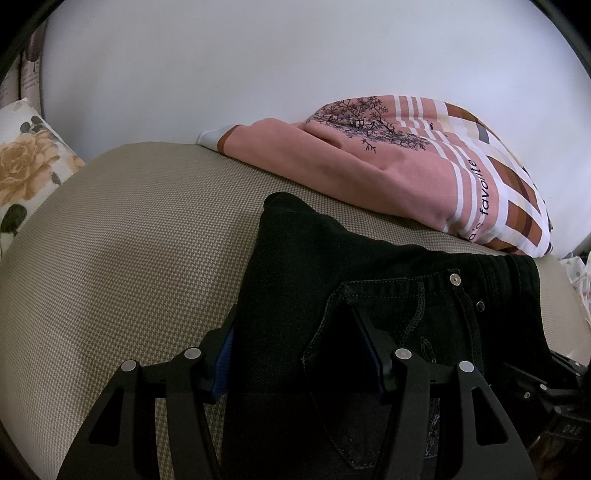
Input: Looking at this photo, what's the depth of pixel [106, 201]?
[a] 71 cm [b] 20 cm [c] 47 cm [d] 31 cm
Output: b
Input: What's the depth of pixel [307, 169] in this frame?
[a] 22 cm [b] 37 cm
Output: a
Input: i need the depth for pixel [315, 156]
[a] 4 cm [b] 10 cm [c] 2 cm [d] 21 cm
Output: d
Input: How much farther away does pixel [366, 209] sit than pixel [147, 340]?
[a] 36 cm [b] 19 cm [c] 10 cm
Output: c
